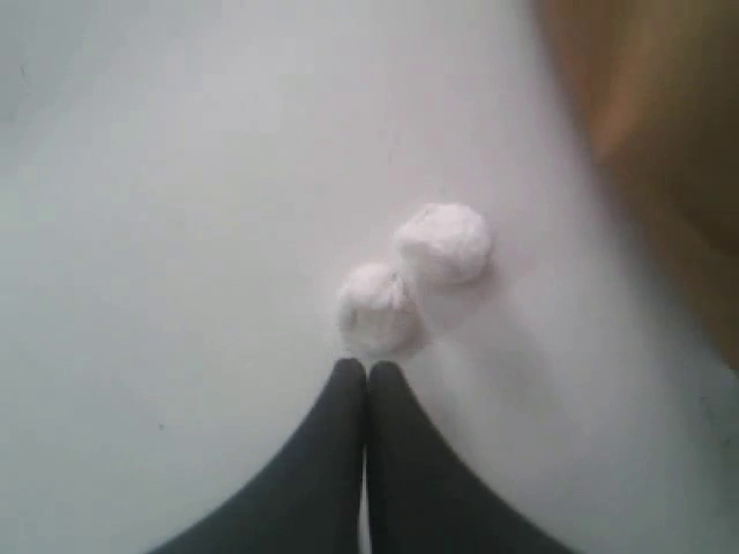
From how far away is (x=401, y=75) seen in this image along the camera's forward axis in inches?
6.49

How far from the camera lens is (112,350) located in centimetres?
16.0

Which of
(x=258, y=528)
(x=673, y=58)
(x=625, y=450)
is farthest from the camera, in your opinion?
(x=625, y=450)

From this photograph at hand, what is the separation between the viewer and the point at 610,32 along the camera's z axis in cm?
11.7

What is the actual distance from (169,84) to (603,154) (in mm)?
119

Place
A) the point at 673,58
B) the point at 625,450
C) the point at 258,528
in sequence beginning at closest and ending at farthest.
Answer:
the point at 258,528 → the point at 673,58 → the point at 625,450

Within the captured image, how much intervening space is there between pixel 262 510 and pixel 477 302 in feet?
0.340

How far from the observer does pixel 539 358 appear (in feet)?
0.516

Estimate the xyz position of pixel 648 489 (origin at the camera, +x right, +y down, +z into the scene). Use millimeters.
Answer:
(75, 64, 154)

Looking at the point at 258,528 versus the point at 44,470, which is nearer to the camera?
the point at 258,528

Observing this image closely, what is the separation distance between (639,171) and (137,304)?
0.430 ft

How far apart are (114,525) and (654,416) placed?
149 millimetres

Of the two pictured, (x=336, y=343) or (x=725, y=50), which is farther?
(x=336, y=343)

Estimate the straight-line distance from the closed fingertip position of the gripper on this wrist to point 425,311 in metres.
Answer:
0.045

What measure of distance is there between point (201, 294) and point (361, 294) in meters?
0.045

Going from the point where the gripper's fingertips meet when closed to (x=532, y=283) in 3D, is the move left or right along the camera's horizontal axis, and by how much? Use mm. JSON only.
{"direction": "right", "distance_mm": 47}

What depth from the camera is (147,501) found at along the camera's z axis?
6.16 inches

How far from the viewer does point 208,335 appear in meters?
0.160

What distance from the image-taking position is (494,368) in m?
0.157

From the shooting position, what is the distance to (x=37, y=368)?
160mm

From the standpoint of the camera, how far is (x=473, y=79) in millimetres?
164

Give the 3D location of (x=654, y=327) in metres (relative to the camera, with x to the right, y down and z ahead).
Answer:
(0.079, 0.020, 0.158)

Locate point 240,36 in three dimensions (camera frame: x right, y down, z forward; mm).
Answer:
(-37, -63, 166)

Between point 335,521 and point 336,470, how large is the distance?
12 mm

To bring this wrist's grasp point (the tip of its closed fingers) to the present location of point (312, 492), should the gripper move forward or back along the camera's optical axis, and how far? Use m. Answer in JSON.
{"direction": "back", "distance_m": 0.049}

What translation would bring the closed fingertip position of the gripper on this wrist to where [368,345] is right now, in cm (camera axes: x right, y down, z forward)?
(0.1, -0.6, 3.8)

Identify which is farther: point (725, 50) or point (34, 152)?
point (34, 152)
